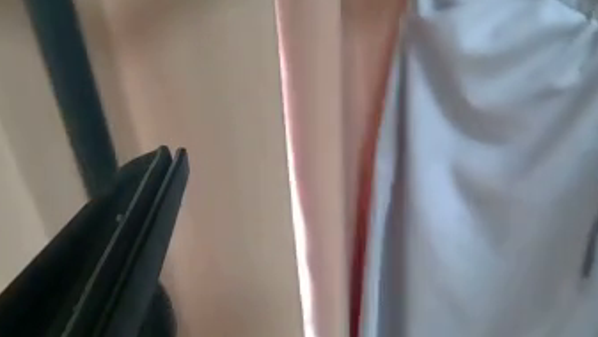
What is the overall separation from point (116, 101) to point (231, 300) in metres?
0.233

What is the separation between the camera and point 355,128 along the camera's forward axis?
53.5 centimetres

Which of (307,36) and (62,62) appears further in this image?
(307,36)

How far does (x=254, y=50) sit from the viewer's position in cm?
42.6

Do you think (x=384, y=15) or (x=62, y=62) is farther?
(x=384, y=15)

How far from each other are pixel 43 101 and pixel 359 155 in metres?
0.276

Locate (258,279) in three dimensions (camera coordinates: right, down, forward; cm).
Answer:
(-4.0, 10.8, 56.4)

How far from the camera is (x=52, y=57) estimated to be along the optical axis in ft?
0.687

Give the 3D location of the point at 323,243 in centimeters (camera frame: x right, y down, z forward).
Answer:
(2.3, 7.1, 54.5)

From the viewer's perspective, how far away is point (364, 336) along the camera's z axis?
0.678 metres

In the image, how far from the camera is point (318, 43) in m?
0.429

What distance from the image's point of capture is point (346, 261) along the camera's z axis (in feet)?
1.877

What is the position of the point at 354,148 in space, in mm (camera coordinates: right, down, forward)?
(50, -19, 533)

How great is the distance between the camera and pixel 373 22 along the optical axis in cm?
51.8

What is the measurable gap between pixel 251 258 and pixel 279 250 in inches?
1.14

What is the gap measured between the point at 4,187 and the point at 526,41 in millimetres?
391

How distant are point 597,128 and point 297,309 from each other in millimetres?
331

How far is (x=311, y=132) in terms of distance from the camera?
47.2 cm

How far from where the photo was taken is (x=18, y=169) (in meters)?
0.411

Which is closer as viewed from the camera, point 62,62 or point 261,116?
point 62,62

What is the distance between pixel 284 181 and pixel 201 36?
13.9cm
